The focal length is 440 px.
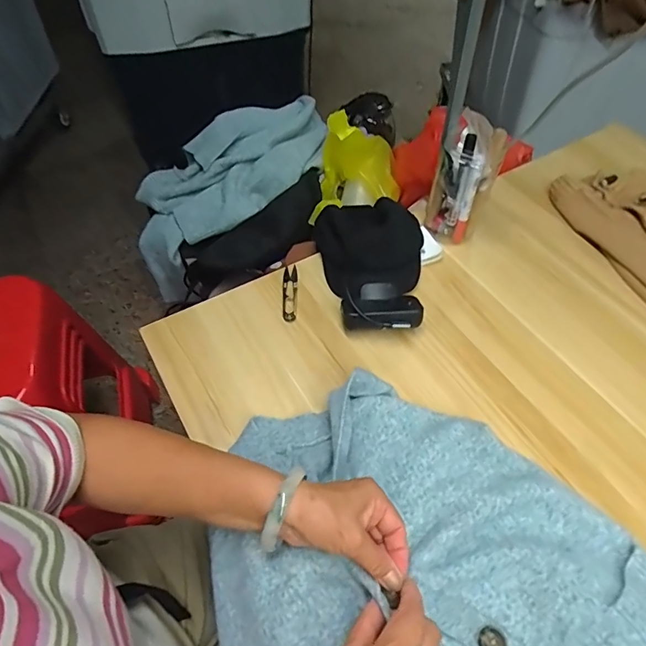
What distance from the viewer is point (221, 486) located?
1.177 feet

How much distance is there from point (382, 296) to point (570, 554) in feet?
1.132

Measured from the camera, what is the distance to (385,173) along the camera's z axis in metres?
0.855

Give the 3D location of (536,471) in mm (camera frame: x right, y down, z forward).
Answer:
(218, 151, 452)

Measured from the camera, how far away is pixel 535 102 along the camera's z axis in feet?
4.700

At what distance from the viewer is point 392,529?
1.264 ft

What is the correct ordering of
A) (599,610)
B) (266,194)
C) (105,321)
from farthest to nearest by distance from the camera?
(105,321) > (266,194) > (599,610)

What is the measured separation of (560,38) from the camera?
127.3 cm

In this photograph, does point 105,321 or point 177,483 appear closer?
point 177,483

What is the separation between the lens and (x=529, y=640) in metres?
0.368

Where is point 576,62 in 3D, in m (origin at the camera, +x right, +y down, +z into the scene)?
(0.740, -0.761, 1.294)

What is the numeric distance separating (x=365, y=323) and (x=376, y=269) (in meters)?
0.082

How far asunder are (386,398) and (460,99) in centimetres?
41.7

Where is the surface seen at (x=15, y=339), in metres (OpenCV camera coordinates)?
(-0.548, 0.029, 0.788)

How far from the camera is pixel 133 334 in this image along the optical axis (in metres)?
1.377

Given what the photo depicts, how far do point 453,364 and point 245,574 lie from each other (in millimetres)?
345

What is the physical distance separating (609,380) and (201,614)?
0.615 metres

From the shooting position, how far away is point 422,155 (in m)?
0.788

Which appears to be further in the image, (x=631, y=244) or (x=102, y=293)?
(x=102, y=293)

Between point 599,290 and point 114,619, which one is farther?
point 599,290

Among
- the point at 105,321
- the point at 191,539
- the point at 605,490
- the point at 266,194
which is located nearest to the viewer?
the point at 605,490

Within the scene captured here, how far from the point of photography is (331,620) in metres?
0.365

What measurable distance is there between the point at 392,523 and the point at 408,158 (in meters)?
0.637
